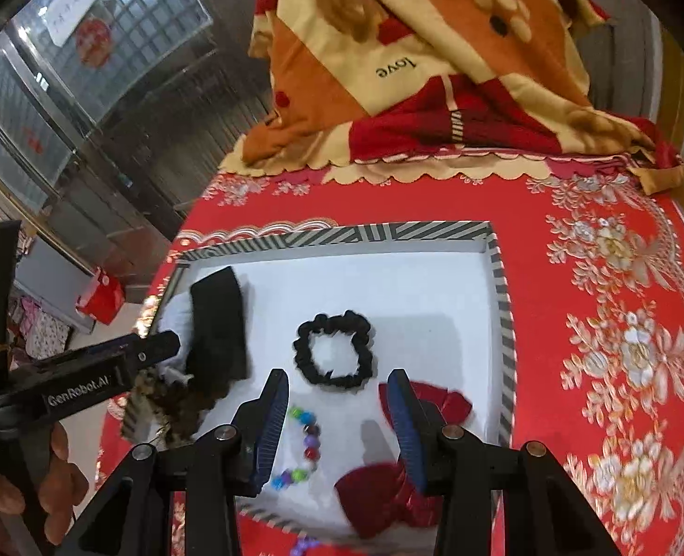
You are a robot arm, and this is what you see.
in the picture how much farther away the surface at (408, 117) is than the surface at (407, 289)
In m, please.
Around 0.096 meters

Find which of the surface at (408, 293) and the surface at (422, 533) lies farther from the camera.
The surface at (408, 293)

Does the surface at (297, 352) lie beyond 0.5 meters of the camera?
No

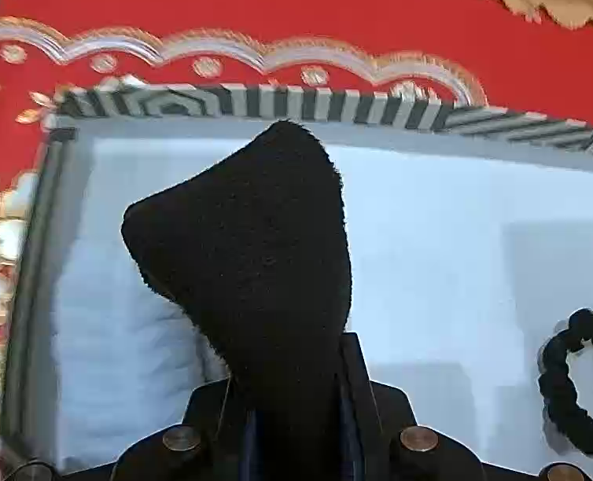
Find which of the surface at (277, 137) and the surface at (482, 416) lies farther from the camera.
The surface at (482, 416)

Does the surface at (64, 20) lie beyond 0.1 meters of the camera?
Yes

